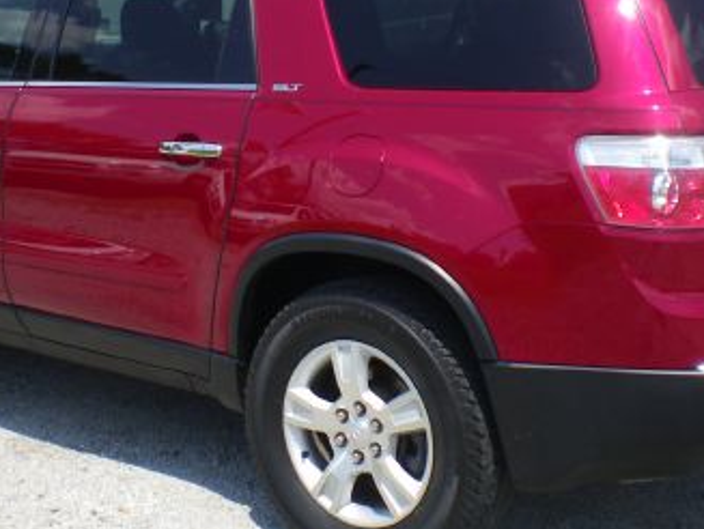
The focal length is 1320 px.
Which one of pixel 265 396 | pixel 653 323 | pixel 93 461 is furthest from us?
pixel 93 461

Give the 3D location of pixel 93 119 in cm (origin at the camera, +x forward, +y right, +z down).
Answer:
(421, -83, -47)

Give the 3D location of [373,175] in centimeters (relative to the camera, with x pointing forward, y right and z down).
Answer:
(354, 6, -24)

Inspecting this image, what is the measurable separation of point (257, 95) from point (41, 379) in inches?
84.8

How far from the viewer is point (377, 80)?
364cm

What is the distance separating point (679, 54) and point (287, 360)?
1.38 m

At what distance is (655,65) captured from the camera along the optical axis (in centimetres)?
326

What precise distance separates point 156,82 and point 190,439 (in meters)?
1.38

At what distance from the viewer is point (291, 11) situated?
12.7 feet

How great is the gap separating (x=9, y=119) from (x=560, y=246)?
6.90 feet

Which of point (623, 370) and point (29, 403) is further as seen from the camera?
point (29, 403)

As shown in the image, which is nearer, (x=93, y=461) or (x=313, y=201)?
(x=313, y=201)

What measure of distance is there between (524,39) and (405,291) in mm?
750

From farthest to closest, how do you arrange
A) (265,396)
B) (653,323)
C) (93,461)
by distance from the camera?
1. (93,461)
2. (265,396)
3. (653,323)

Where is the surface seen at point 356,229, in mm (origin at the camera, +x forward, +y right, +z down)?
(3566, 11, -96)

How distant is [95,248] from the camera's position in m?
4.25

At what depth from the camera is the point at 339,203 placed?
3602 millimetres

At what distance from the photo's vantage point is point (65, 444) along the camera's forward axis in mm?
4750

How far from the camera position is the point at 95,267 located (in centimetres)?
427

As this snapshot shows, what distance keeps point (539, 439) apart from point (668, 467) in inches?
12.8

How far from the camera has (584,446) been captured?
337 centimetres

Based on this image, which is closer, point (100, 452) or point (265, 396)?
point (265, 396)

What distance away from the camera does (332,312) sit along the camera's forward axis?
3.68 metres
